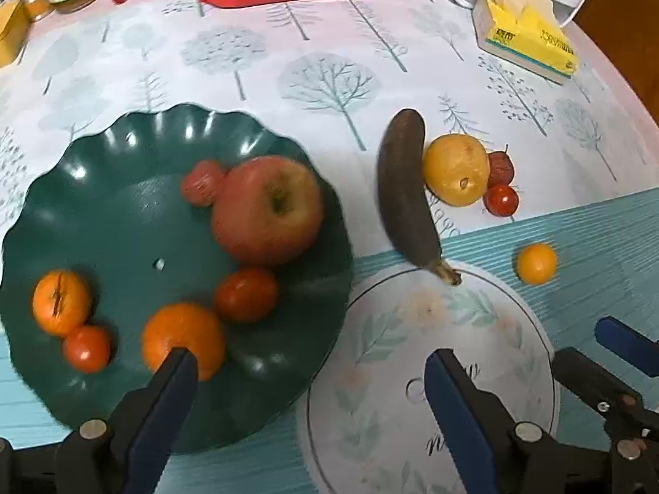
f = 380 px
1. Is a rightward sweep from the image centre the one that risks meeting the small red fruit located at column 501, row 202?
Yes.
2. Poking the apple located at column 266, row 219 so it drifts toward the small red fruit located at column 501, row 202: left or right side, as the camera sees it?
Left.
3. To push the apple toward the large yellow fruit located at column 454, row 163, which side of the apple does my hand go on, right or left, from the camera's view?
Left.
